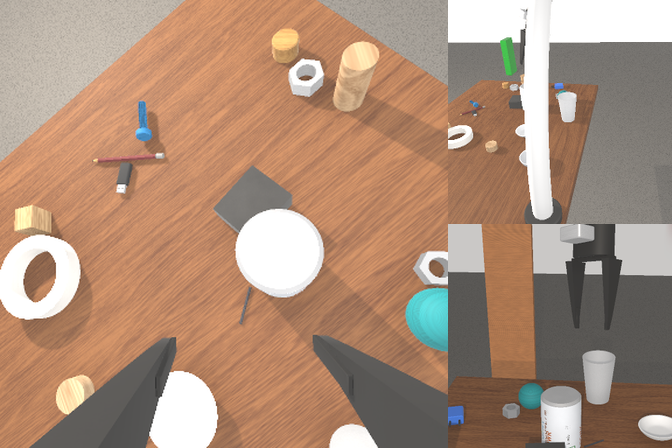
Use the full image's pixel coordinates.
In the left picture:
- For alignment with the can @ <279, 252>, what lateral step should the arm take?
- 1.6 inches to the right.
- For alignment with the block @ <251, 199>, what lateral step should the arm take?
- 1.0 inches to the right.
- For alignment with the ball @ <444, 320>, what lateral step should the arm take?
- 7.1 inches to the right.
